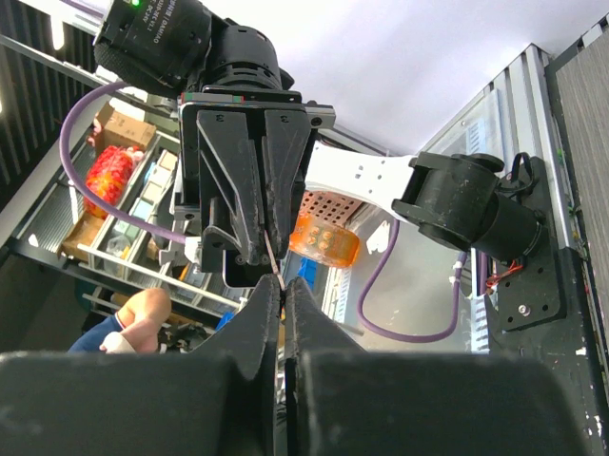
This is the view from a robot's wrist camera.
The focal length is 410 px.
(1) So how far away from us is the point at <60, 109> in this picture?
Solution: Around 403.7 centimetres
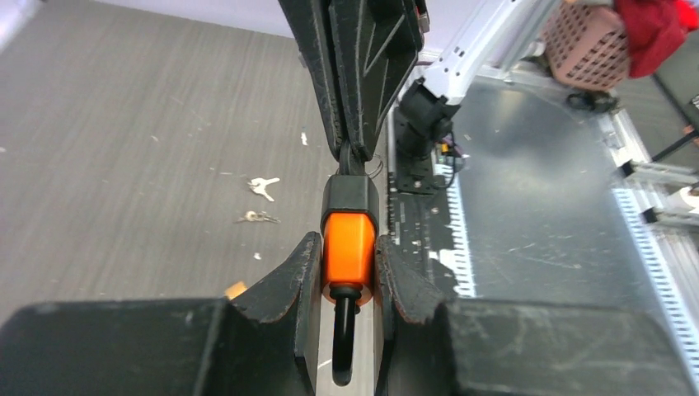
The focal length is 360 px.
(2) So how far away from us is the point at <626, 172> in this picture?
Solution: Around 73.1 centimetres
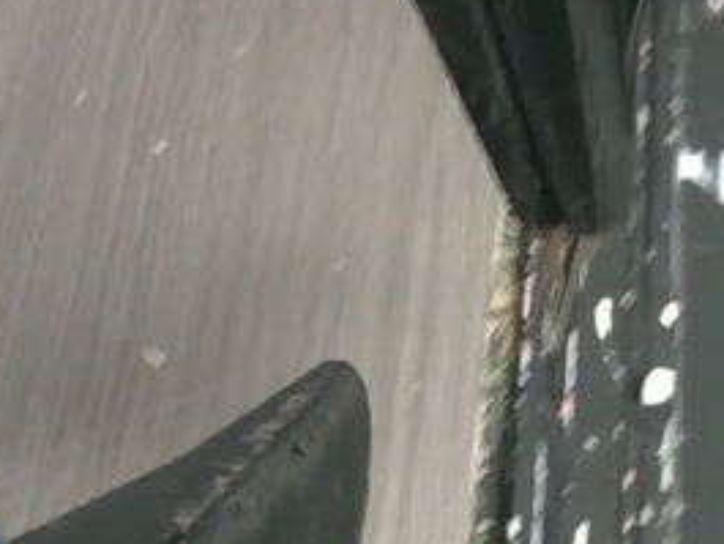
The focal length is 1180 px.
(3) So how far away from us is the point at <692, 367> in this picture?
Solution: Around 44.1 centimetres
